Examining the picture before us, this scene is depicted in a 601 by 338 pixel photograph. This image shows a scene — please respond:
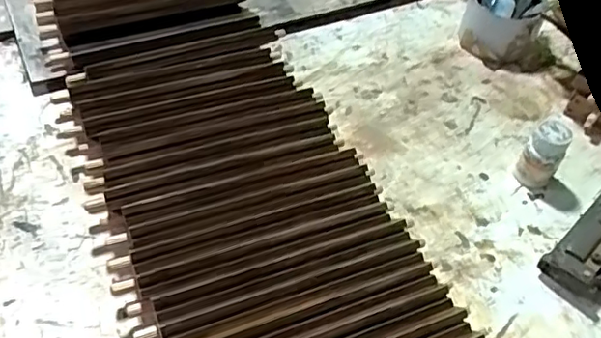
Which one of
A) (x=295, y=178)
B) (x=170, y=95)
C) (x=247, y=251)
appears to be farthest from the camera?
(x=170, y=95)

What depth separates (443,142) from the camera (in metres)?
0.550

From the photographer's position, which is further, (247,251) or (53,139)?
(53,139)

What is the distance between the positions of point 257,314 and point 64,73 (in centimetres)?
31.2

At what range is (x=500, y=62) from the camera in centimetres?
62.5

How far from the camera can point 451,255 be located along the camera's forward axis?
468 mm

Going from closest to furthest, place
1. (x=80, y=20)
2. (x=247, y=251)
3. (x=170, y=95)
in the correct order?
(x=247, y=251)
(x=170, y=95)
(x=80, y=20)

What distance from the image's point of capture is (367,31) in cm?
64.3

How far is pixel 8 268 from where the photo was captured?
1.411ft

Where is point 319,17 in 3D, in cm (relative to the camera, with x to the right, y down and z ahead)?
(2.1, -16.7, 64.0)

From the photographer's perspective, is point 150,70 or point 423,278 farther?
point 150,70

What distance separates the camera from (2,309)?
41.0cm

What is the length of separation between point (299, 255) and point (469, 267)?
0.513ft

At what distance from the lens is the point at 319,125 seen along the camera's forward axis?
18.61 inches

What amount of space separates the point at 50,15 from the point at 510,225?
0.462 metres

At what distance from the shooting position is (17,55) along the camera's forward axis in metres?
0.579

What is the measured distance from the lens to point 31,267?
1.422 feet

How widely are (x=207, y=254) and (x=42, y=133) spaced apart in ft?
0.771

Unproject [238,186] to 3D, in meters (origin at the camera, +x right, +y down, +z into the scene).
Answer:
(-0.046, 0.013, 0.425)

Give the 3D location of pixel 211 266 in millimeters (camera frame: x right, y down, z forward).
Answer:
(-58, 63, 378)

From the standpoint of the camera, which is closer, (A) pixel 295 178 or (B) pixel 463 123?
(A) pixel 295 178

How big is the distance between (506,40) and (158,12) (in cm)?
36.3

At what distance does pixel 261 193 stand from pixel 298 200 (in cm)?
2.7
